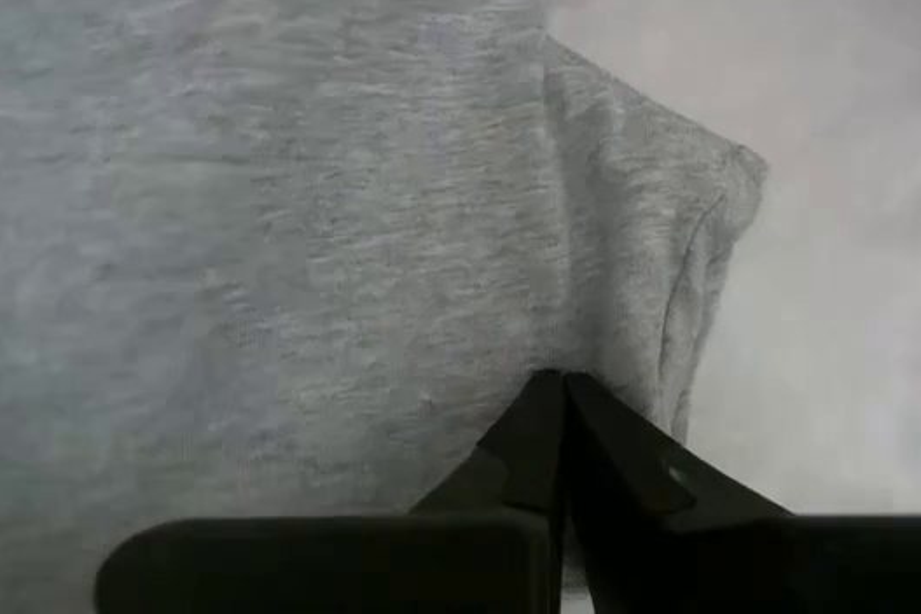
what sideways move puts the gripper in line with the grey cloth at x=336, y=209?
It comes to 4.1 centimeters to the left.
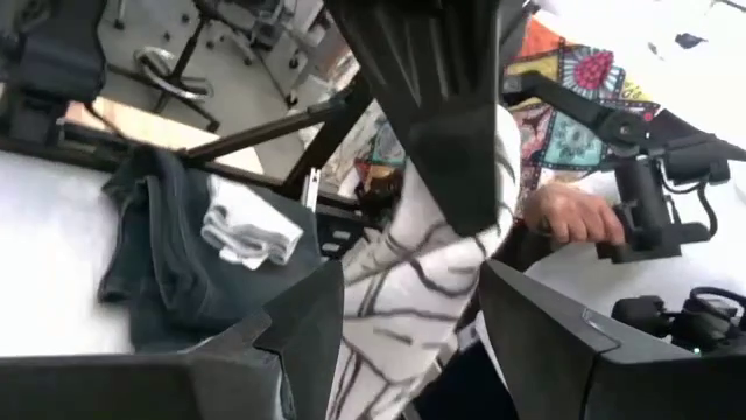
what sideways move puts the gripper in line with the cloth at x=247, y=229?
It comes to 17.0 centimeters to the left.
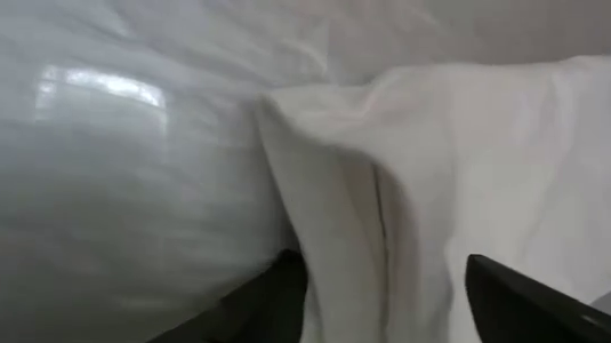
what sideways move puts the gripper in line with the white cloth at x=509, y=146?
It comes to 5.8 centimeters to the right.
